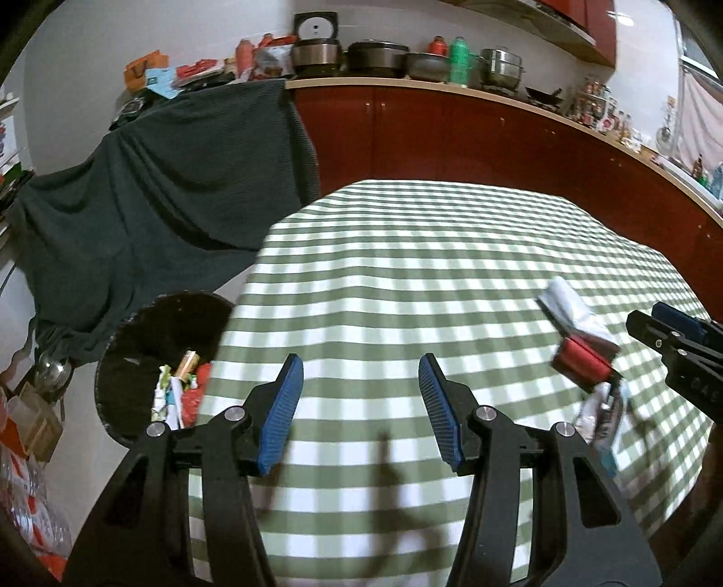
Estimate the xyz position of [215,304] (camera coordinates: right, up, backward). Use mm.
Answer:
(-191, -16, -327)

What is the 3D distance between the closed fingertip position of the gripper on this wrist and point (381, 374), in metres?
0.056

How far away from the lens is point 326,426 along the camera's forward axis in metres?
0.150

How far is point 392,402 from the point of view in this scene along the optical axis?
166 mm

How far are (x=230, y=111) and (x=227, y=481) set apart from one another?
1339 mm

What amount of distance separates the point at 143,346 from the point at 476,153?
5.053 ft

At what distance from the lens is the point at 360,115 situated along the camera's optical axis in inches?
42.27

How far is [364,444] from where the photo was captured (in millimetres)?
145

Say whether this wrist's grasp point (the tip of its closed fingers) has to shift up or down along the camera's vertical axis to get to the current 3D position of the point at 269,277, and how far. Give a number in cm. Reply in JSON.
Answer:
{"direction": "up", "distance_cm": 4.8}

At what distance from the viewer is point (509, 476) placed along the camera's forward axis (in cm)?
5.0

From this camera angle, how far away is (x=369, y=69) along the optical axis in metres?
1.089

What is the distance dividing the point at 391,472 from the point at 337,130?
4.206 feet

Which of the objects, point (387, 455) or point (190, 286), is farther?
point (190, 286)

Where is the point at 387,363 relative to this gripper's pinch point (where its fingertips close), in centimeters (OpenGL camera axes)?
(1.7, -1.4, -5.7)

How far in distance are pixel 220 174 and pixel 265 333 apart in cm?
121.9

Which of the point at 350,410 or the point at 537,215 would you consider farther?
the point at 537,215

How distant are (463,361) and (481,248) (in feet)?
0.501

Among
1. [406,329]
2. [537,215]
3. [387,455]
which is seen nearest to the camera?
[387,455]

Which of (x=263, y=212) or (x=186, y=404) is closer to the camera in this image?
(x=186, y=404)

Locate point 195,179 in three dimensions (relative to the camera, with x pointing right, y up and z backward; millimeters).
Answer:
(-791, 533, -1073)

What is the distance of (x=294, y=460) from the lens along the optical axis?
0.134m

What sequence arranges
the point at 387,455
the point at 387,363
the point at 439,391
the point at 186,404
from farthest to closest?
the point at 186,404
the point at 387,363
the point at 387,455
the point at 439,391

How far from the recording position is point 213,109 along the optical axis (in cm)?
91.0

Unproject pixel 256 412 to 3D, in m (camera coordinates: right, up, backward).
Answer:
(-0.034, -0.038, -0.078)

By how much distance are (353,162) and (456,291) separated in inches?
45.80

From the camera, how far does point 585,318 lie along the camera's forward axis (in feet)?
0.602

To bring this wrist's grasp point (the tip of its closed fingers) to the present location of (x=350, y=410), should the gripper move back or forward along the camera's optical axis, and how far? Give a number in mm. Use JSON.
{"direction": "forward", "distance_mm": 29}
